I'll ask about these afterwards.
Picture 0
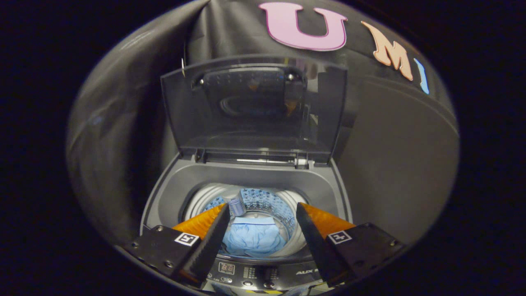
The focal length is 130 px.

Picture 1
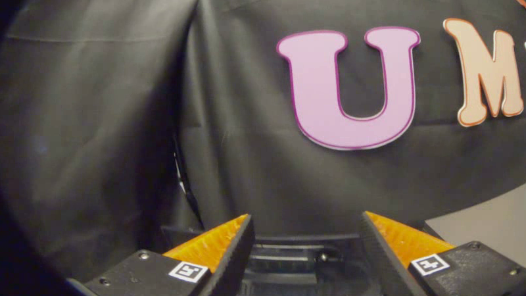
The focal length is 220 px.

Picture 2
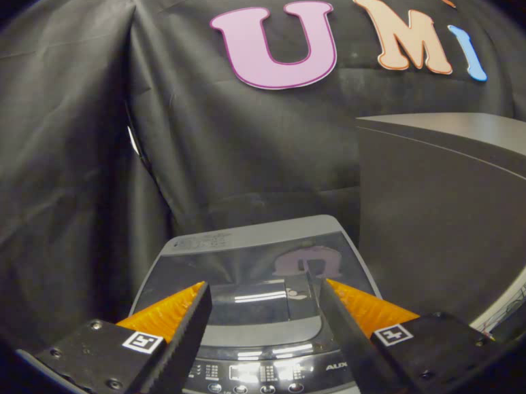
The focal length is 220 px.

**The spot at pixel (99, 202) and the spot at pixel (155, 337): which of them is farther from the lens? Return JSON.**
{"result": "spot at pixel (99, 202)"}

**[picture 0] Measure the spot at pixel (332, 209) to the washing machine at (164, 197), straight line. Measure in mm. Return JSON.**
{"result_mm": 334}

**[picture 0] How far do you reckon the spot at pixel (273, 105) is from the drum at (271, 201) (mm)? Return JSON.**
{"result_mm": 222}

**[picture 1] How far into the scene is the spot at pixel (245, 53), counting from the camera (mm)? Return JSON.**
{"result_mm": 461}

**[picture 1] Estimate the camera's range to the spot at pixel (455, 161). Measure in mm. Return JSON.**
{"result_mm": 371}

